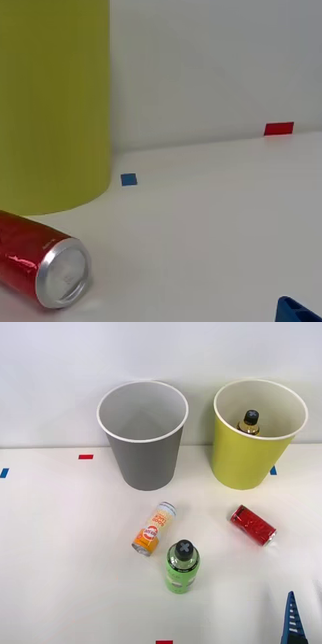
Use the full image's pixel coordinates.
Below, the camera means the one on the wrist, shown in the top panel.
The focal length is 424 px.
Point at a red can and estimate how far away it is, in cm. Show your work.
Position in the image: (27, 258)
Edges: (9, 289), (41, 224)
Apparent size = sqrt((41 - 9)**2 + (289 - 224)**2) = 72 px
Actual size ~ 5.3 cm
Depth = focal length * actual size / apparent size = 424 * 5.3 / 72 = 31.2 cm
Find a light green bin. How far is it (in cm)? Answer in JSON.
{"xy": [20, 90], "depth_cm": 39.1}
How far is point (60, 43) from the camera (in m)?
0.382
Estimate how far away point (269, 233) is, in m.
0.380
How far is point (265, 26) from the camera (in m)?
0.568
